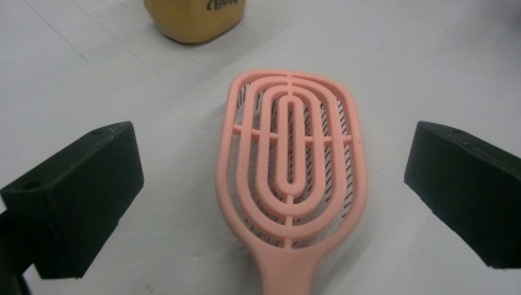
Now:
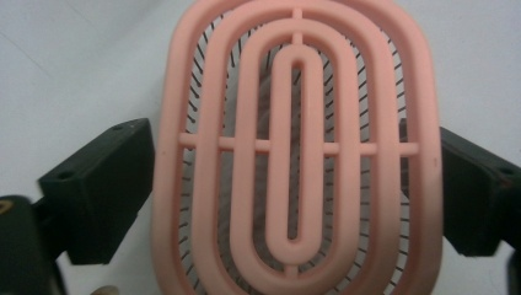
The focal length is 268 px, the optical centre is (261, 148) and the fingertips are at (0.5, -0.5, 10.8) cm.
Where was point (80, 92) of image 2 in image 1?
[155, 119]
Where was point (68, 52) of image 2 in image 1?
[151, 97]
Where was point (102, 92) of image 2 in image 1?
[170, 120]
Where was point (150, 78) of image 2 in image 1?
[201, 114]
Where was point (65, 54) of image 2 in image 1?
[149, 98]
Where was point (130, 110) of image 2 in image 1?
[187, 131]
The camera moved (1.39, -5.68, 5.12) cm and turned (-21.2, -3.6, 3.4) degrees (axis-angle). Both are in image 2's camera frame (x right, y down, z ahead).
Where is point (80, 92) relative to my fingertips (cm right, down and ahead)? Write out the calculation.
Same point in image 1: (155, 119)
Lens distortion: small
Without the rotation = (155, 119) rotated by (21.2, 3.6, -3.4) degrees = (159, 18)
Disparity in x = 159 - 80 = 79 px
Pixels from centre = 159 - 261 = -102 px
Depth = (focal length * move right - pixels from centre * move ahead) / disparity = (268 * 1.39 - (-102) * 5.12) / 79 = (372.52 - (-522.24)) / 79 = 894.76 / 79 = 11.3 cm
Right of the camera = (x - centre x) * depth / focal length = (80 - 261) * 11.3 / 268 = -7.6 cm
Down from the camera = (y - centre y) * depth / focal length = (92 - 148) * 11.3 / 268 = -2.4 cm
Offset = (right, down, depth) - fingertips = (-7.6, -2.4, 11.3) - (0.5, -0.5, 10.8) = (-8.1, -1.9, 0.5) cm
Is that point where the fingertips would close? no
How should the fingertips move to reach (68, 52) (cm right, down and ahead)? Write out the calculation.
Same point in image 1: (151, 97)
Lens distortion: small
Without the rotation = (151, 97) rotated by (21.2, 3.6, -3.4) degrees = (149, -9)
Disparity in x = 149 - 68 = 81 px
Pixels from centre = 149 - 261 = -112 px
Depth = (focal length * move right - pixels from centre * move ahead) / disparity = (268 * 1.39 - (-112) * 5.12) / 81 = (372.52 - (-573.44)) / 81 = 945.96 / 81 = 11.7 cm
Right of the camera = (x - centre x) * depth / focal length = (68 - 261) * 11.7 / 268 = -8.4 cm
Down from the camera = (y - centre y) * depth / focal length = (52 - 148) * 11.7 / 268 = -4.2 cm
Offset = (right, down, depth) - fingertips = (-8.4, -4.2, 11.7) - (0.5, -0.5, 10.8) = (-8.9, -3.7, 0.9) cm
Is that point where the fingertips would close? no
